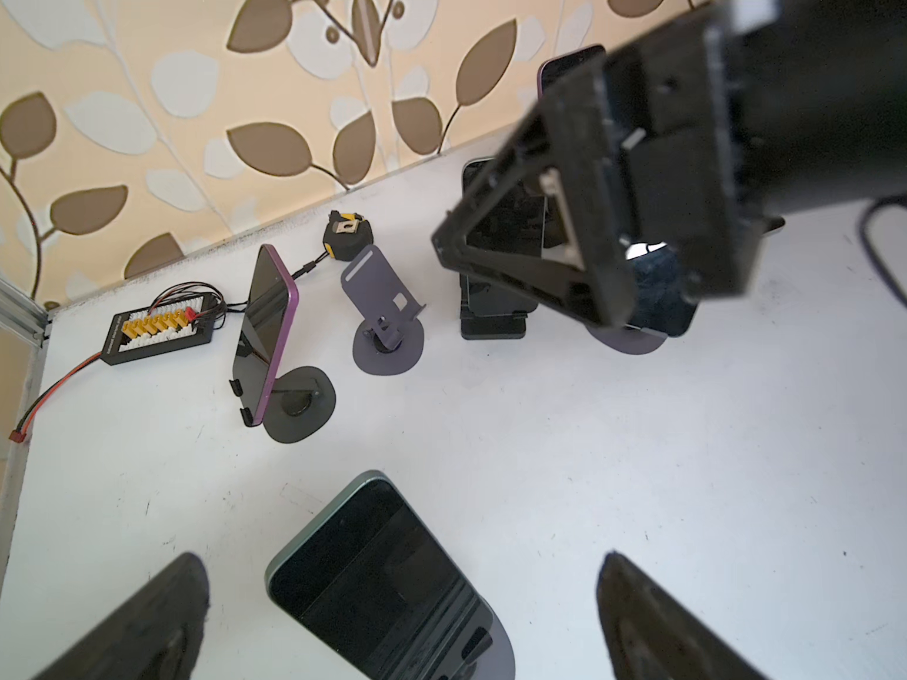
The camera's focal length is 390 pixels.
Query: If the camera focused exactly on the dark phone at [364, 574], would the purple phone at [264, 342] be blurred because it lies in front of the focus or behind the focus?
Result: behind the focus
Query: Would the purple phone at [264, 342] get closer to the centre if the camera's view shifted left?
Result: yes
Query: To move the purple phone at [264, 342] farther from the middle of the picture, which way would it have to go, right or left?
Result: left
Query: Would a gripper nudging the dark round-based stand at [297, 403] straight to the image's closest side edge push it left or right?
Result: left
